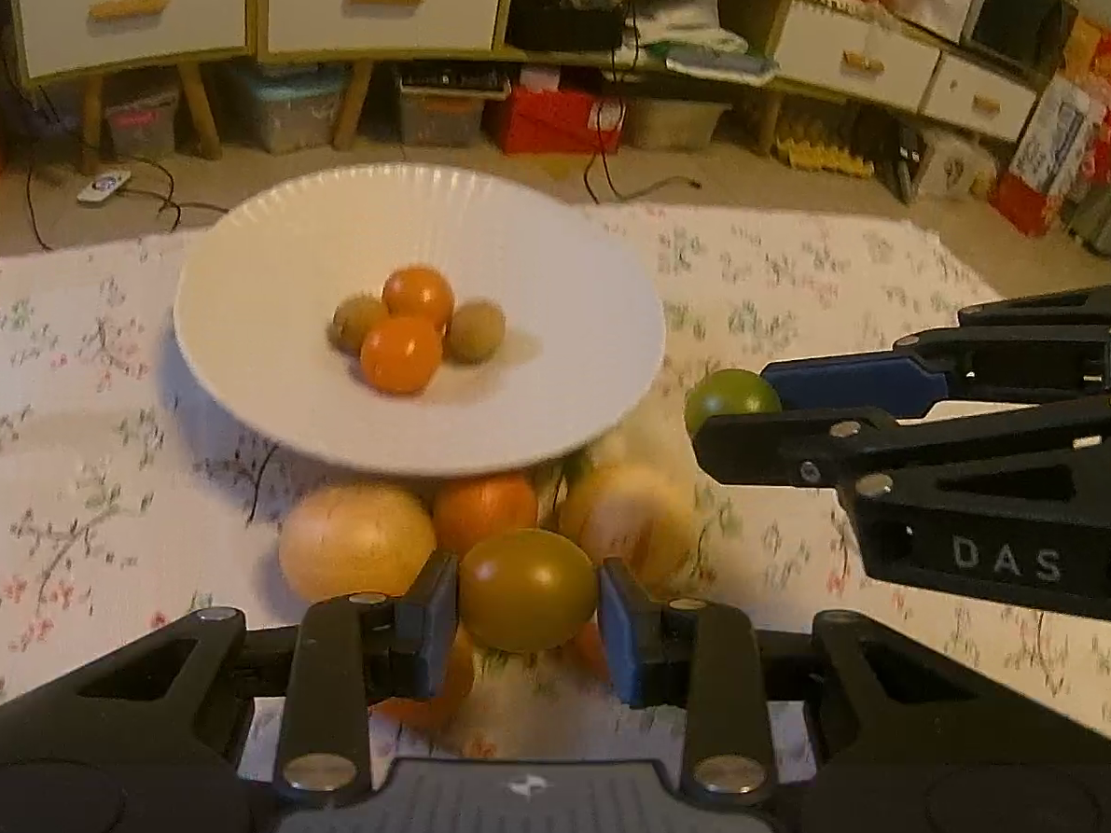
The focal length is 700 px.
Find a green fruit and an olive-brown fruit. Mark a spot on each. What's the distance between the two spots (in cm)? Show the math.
Green fruit: pixel (724, 397), depth ≈ 17.6 cm
Olive-brown fruit: pixel (530, 590), depth ≈ 14.0 cm
Offset in the image plane ≈ 6.5 cm
Depth offset = 17.6 − 14.0 = 3.6 cm
Straight-line distance = √(offset in the image plane² + depth offset²) = √(6.5² + 3.6²) = 7.4 cm
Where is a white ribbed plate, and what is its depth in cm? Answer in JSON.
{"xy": [287, 238], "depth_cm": 31.4}
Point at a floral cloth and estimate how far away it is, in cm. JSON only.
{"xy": [6, 445], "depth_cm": 23.1}
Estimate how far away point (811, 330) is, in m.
0.38
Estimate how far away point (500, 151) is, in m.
1.17
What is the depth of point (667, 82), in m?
1.16
